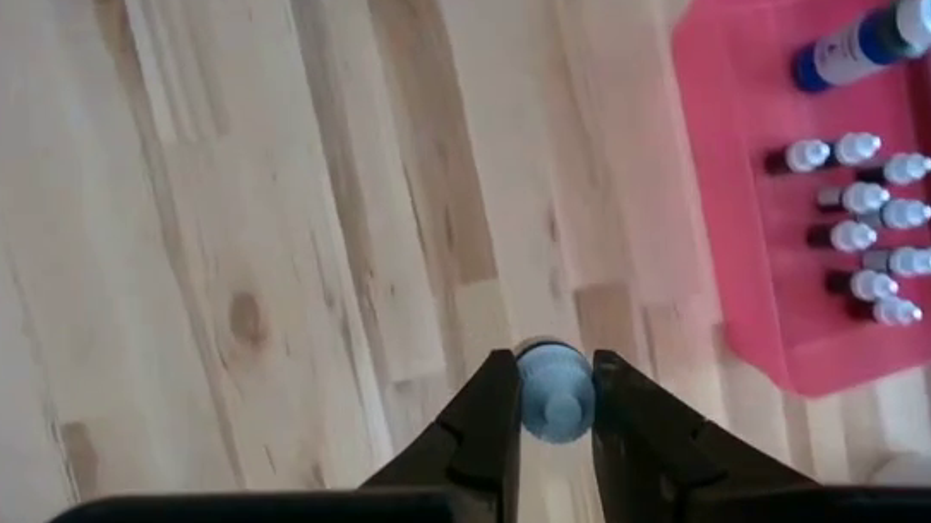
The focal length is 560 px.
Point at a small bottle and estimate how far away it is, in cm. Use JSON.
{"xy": [859, 199], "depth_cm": 34.7}
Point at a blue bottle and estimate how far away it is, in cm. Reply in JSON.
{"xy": [897, 33], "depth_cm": 29.9}
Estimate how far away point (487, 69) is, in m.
0.34
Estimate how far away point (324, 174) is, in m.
0.33
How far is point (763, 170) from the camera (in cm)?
37.6
